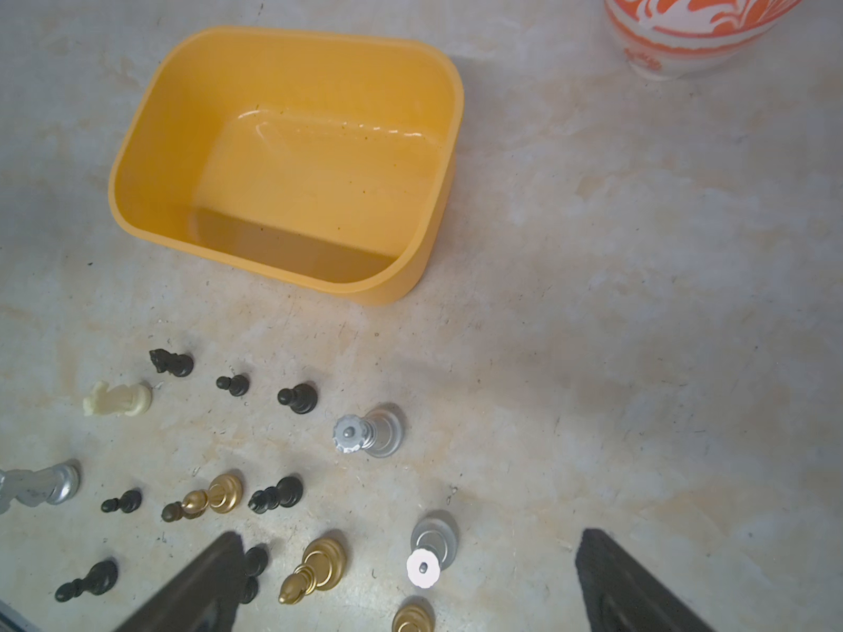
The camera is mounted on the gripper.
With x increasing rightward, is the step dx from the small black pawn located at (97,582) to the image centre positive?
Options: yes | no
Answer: yes
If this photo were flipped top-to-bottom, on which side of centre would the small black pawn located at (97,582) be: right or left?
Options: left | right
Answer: left
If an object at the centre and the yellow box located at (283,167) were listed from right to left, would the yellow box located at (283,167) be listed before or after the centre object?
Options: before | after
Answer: after
